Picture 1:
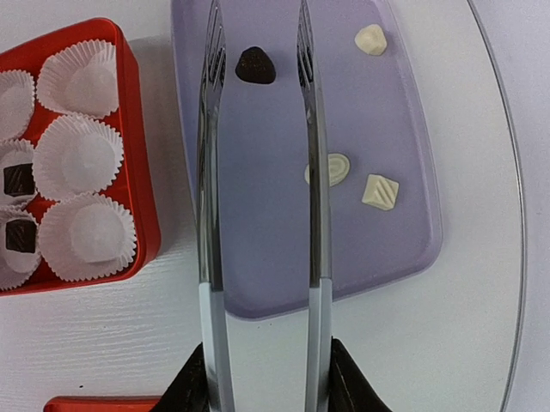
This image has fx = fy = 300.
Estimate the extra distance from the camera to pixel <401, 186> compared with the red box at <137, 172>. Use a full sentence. The range offset of pixel <401, 186> beyond the red box at <137, 172> is 0.078 m.
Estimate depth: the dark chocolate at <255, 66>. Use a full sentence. Judging by eye, the dark chocolate at <255, 66> is 0.217 m from the camera.
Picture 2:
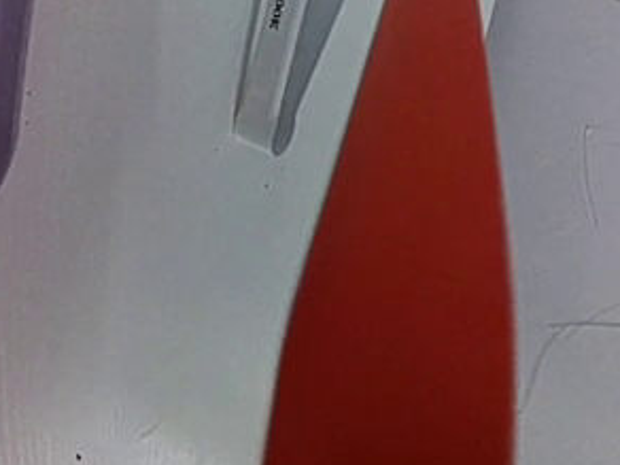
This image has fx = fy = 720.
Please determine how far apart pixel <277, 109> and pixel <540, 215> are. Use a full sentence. The real-world distance between pixel <277, 109> and pixel <540, 215> is approximately 0.413 m.
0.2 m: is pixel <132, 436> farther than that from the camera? yep
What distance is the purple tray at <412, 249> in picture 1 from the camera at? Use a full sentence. In camera coordinates, the purple tray at <412, 249> in picture 1 has a depth of 0.259 m.
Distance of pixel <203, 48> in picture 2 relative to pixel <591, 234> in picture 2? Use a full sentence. The real-world distance between pixel <591, 234> in picture 2 and pixel <203, 48> in picture 2 is approximately 0.473 m.
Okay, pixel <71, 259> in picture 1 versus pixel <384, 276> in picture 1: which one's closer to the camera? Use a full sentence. Between pixel <71, 259> in picture 1 and pixel <384, 276> in picture 1, the one more in the foreground is pixel <71, 259> in picture 1.
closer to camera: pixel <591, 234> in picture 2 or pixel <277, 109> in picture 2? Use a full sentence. Between pixel <591, 234> in picture 2 and pixel <277, 109> in picture 2, the one that comes first in depth is pixel <277, 109> in picture 2.
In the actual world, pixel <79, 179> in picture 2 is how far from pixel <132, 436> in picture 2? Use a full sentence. The real-world distance between pixel <79, 179> in picture 2 and pixel <132, 436> in picture 2 is approximately 0.169 m.
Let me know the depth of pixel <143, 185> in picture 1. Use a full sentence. Pixel <143, 185> in picture 1 appears at a camera distance of 0.191 m.
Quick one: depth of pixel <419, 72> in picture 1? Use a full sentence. The range from the camera to pixel <419, 72> in picture 1 is 0.265 m.
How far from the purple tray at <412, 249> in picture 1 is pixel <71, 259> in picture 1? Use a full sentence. The segment joining pixel <71, 259> in picture 1 and the purple tray at <412, 249> in picture 1 has a length of 0.301 m.
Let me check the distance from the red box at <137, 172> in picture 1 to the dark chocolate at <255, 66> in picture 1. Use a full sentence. The distance separating the red box at <137, 172> in picture 1 and the dark chocolate at <255, 66> in picture 1 is roughly 0.122 m.
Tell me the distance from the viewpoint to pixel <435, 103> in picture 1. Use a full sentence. The camera is separated from pixel <435, 103> in picture 1 by 0.268 m.
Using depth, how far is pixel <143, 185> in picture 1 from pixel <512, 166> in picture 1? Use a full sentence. Measured in 3D, the distance from pixel <143, 185> in picture 1 to pixel <512, 166> in picture 1 is 0.422 m.
